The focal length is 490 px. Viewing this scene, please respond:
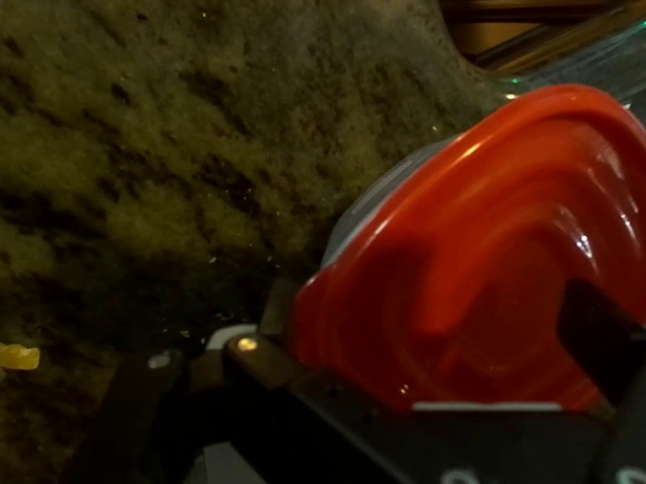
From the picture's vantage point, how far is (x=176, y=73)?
0.224 m

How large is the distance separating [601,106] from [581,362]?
0.091 m

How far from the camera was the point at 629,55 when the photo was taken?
0.923 feet

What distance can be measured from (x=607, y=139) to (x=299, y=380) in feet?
0.517

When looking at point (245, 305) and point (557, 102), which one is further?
point (245, 305)

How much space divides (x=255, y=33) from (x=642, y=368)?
0.652 ft

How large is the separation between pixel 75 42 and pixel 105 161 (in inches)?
2.02

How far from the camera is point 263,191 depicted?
0.838 ft

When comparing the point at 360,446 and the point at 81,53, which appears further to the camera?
the point at 81,53

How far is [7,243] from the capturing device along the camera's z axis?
0.234 metres

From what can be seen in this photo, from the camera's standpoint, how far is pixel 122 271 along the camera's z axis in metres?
0.253

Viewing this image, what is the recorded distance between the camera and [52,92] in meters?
0.214

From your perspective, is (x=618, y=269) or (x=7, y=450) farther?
(x=7, y=450)

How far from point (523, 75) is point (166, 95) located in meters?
0.193

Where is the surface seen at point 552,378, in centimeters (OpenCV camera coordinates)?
(10.5, 6.3, 22.4)

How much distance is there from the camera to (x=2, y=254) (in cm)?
23.5

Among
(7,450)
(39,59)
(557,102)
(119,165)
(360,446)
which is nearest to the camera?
(360,446)

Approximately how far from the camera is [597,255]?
8.31 inches

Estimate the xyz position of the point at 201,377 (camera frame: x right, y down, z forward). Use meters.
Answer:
(-0.027, 0.031, 0.112)

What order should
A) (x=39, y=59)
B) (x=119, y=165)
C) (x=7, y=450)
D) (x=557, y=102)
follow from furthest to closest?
(x=7, y=450) → (x=119, y=165) → (x=39, y=59) → (x=557, y=102)

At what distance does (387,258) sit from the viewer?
0.175 meters

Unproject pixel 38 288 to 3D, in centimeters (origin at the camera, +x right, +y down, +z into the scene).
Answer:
(-14.0, 2.3, 24.6)

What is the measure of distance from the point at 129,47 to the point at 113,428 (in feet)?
0.585
